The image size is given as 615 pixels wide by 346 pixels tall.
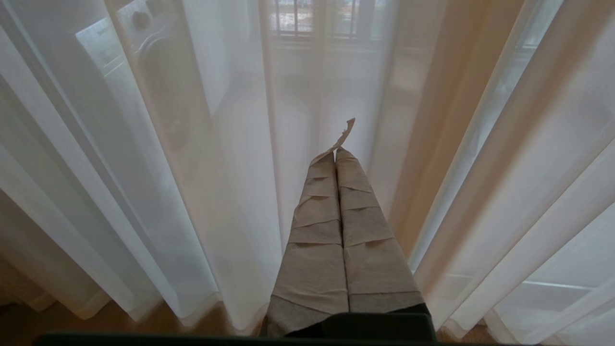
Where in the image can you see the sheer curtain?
(230, 168)

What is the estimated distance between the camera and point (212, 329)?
103.8 cm

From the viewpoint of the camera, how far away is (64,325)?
3.426 ft

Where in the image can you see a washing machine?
(159, 81)
